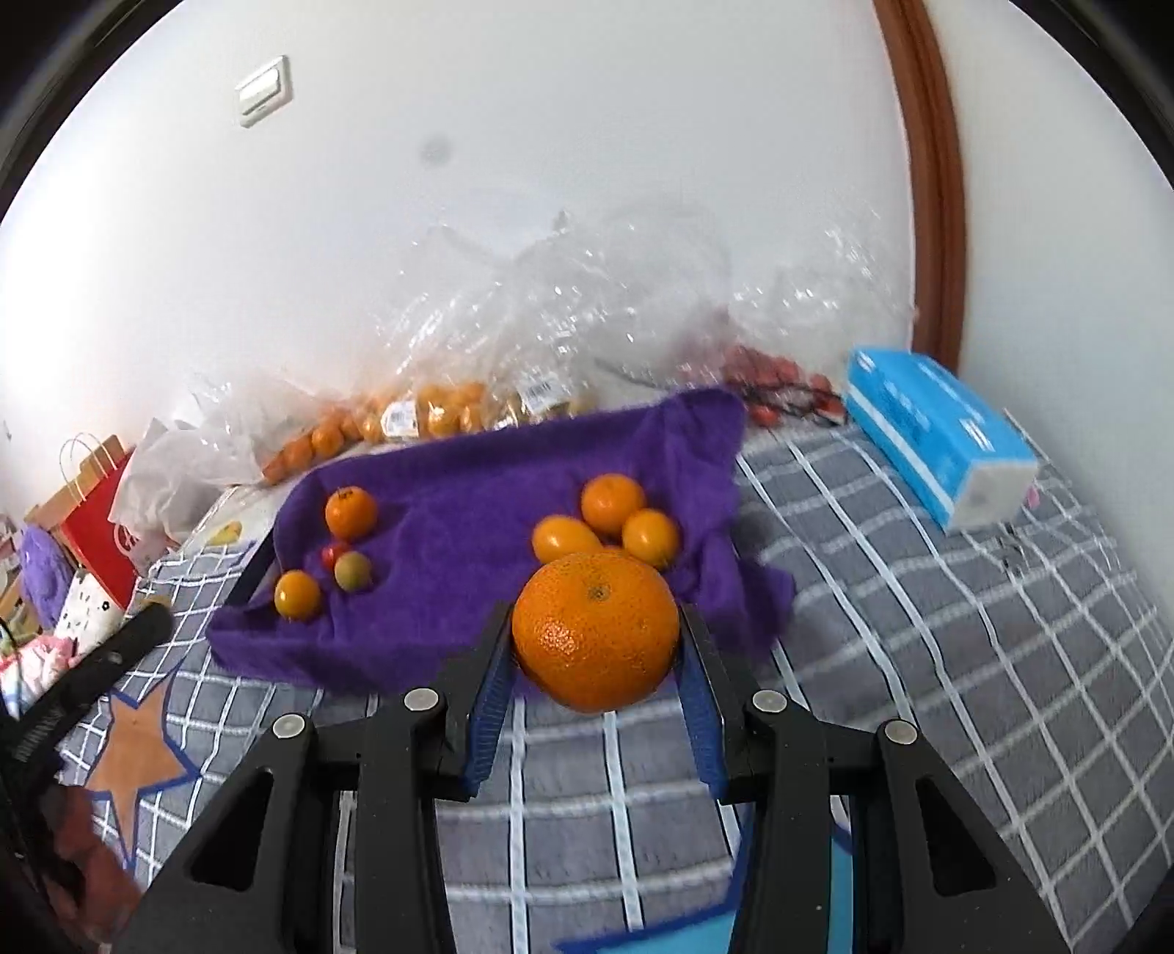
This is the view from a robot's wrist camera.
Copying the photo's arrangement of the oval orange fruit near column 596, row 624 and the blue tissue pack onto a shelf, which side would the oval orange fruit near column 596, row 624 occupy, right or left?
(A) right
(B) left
B
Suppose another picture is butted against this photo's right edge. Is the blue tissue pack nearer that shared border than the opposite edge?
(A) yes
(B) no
A
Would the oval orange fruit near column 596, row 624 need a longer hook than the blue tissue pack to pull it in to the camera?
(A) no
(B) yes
A
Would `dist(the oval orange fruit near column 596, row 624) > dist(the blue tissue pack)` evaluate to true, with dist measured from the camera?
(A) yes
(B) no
B
